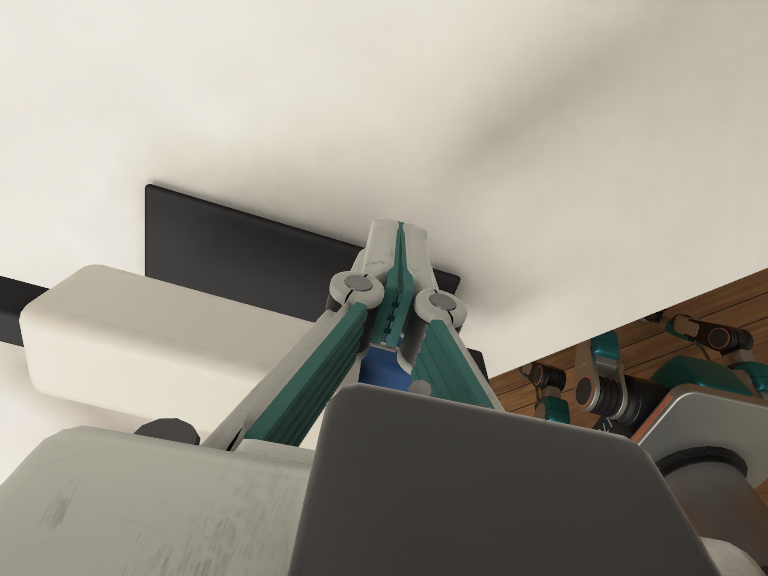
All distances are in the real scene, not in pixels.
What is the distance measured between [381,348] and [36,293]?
0.167 m

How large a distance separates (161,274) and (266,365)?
0.516 ft

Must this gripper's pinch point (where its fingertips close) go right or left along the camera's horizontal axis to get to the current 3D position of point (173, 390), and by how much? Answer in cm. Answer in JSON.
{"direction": "left", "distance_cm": 9.6}

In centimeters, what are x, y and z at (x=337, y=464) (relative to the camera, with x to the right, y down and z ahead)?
(-0.3, 1.3, 3.0)

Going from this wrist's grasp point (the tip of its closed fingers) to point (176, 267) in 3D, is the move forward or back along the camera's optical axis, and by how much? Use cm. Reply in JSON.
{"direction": "forward", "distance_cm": 10.9}

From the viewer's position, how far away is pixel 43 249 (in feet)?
0.935

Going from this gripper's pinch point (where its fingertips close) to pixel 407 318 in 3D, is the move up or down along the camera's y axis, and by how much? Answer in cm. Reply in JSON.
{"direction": "down", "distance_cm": 2.2}

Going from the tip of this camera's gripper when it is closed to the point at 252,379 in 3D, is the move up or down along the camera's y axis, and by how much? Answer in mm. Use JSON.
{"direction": "down", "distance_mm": 50}

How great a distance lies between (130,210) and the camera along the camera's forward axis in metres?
0.268

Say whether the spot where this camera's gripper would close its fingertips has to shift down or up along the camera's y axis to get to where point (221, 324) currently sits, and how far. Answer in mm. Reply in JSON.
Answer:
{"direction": "down", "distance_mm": 28}

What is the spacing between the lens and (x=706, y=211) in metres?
0.254

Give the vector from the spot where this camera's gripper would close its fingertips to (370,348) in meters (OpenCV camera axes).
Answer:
(-0.011, 0.044, 0.045)

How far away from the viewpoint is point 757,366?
0.928m

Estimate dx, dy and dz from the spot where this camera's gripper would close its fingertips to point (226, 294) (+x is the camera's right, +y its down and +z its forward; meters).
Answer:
(-0.117, 0.016, 0.118)

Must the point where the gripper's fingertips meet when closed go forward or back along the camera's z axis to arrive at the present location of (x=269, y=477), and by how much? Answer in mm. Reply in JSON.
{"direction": "back", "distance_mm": 123}

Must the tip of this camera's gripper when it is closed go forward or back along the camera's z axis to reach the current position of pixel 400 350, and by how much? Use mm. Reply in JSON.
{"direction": "back", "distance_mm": 36}

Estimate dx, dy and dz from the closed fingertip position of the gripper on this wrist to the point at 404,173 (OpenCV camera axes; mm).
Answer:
(8, -58, 77)

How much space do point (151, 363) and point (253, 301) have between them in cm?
12.5

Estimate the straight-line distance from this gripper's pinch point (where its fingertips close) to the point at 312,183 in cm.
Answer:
10.9

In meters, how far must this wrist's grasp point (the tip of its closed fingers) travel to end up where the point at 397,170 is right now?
0.097
